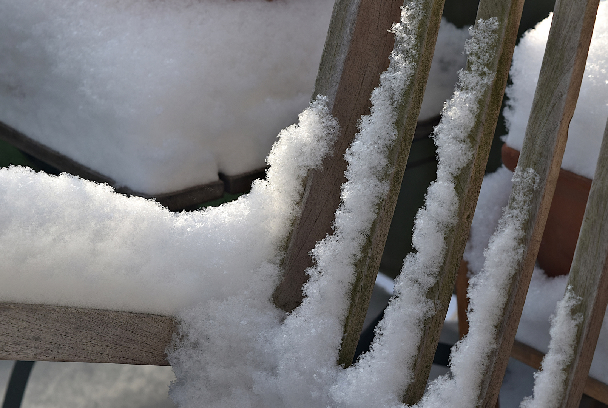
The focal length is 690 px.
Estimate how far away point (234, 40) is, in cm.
81.4
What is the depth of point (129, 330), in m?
0.59
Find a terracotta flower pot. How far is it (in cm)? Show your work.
Position in the image: (559, 217)
Edges: (518, 151), (568, 272)
Size in pixels = sqrt((568 - 518)^2 + (272 - 151)^2) = 131 px
Physical size: about 15.0 cm
Depth = focal length * physical size / size in pixels = 690 * 15.0 / 131 = 79.0 cm
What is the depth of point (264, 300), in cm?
62.0
